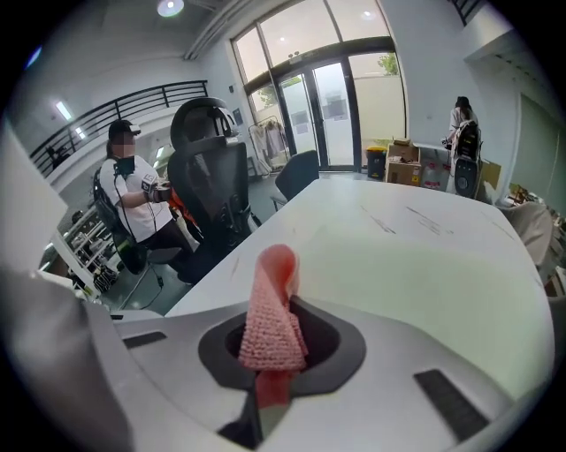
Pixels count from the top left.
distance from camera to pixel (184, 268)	0.573 meters
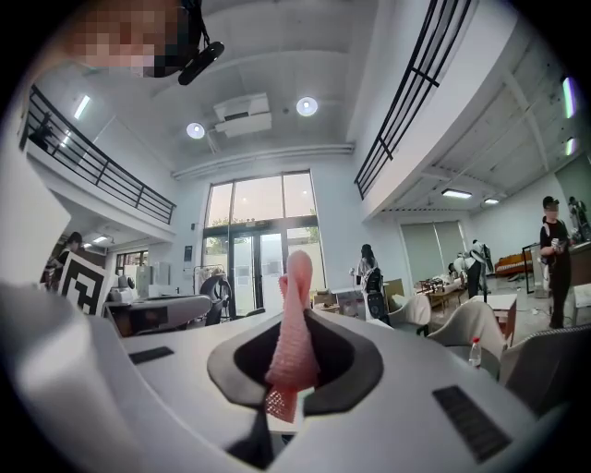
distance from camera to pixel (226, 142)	3.978 meters
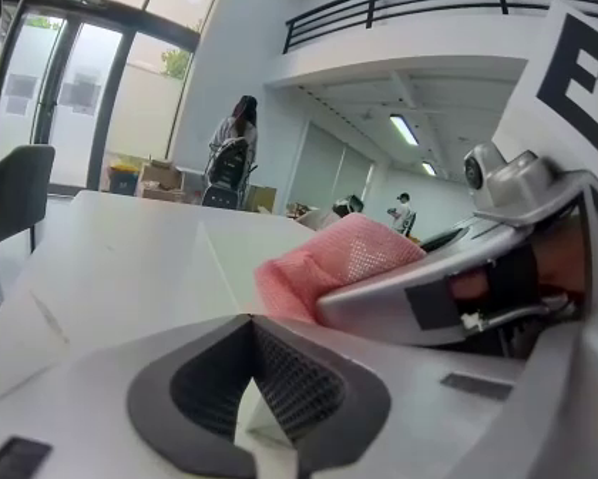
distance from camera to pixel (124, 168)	2.006 meters
